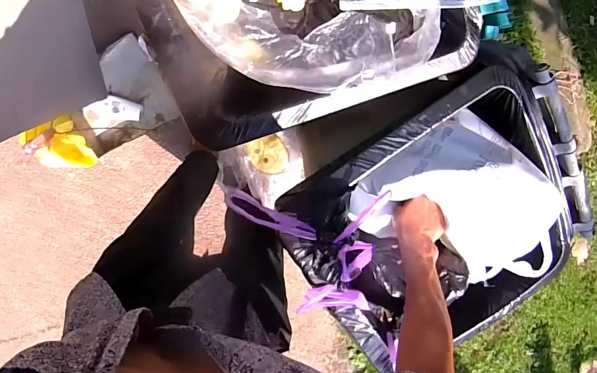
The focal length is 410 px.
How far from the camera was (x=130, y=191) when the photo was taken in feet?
4.616

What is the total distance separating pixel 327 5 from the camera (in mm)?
594

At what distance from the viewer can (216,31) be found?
55.6 cm

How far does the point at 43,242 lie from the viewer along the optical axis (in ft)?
4.656

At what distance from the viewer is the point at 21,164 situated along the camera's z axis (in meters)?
1.305

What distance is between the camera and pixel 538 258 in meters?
0.615

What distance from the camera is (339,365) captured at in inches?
71.19

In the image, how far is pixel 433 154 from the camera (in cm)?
60.9

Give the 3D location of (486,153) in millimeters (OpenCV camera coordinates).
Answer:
(310, -56, 611)

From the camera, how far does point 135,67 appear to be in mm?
1230
